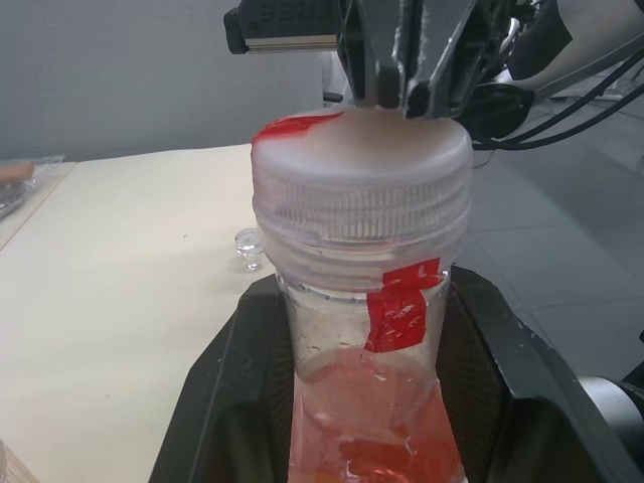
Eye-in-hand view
> Of the white cap located at (362,171) and the surface at (323,426), which has the smaller depth?
Between the surface at (323,426) and the white cap located at (362,171), the nearer to the camera turns out to be the white cap located at (362,171).
> Of the surface at (575,77) and the surface at (430,398), which has the smaller depth?
Between the surface at (430,398) and the surface at (575,77), the nearer to the camera turns out to be the surface at (430,398).
> Depth of the surface at (481,285) from the viewer? Round it.
The camera depth at the surface at (481,285) is 3 inches.
> Tell me if the surface at (411,337) is nearer to the camera than 1 inch.
no
> How far is the surface at (287,413) from me, looking through this camera? Round it.
In camera coordinates, the surface at (287,413) has a depth of 3 inches.
